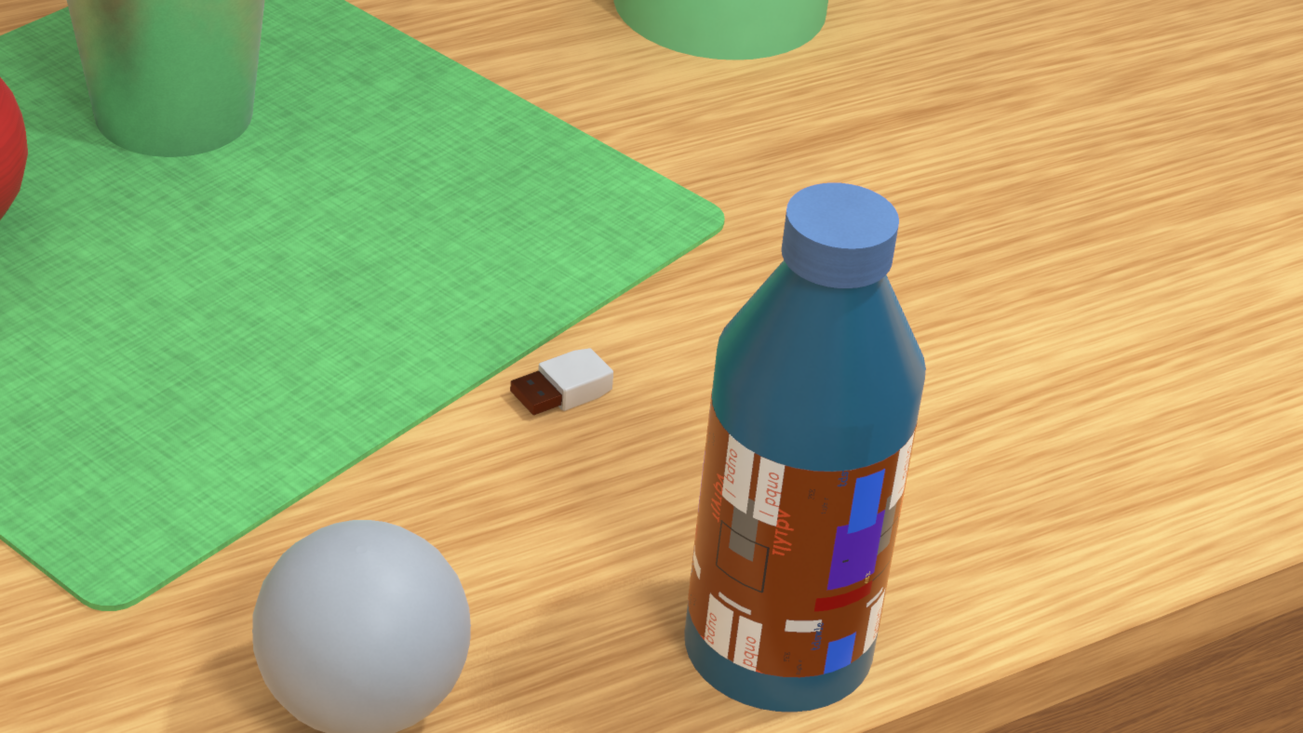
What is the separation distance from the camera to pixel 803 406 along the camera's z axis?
0.646 metres

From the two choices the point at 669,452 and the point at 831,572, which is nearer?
the point at 831,572

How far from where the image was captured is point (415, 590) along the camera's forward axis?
666mm

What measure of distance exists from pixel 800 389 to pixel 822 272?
1.33 inches

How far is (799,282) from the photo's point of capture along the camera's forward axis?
0.642 m

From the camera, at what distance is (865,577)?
0.691 meters

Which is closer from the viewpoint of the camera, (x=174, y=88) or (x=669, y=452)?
(x=669, y=452)

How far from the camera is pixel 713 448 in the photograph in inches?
26.70

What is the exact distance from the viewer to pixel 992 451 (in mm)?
817

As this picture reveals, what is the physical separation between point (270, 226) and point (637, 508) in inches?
7.65

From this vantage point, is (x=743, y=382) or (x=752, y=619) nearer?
(x=743, y=382)

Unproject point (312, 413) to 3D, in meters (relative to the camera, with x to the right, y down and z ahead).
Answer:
(-0.113, 0.016, 0.803)

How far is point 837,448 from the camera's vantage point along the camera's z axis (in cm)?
65.2

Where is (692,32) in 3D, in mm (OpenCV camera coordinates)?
(17, -138, 993)

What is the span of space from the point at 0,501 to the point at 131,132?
0.645ft

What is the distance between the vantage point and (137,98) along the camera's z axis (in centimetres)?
89.2

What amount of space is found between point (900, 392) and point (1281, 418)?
9.56 inches
